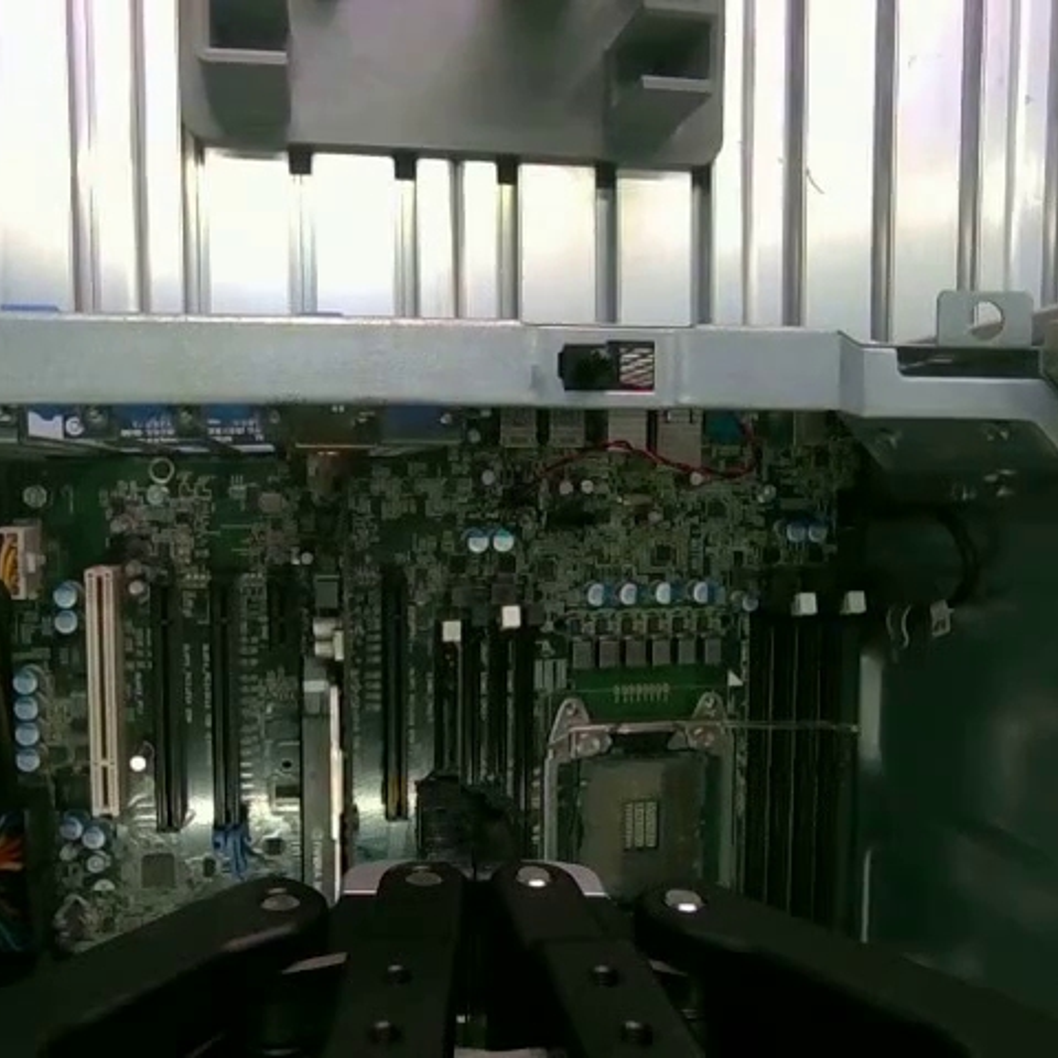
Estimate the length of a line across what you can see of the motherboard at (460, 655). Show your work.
Real size ≈ 27.5 cm
Opposite edges: (16, 693), (758, 631)
Apparent size = sqrt((758 - 16)^2 + (693 - 631)^2) = 745 px
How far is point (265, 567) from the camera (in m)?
0.314
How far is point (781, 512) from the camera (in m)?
0.339
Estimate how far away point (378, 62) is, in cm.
32.2
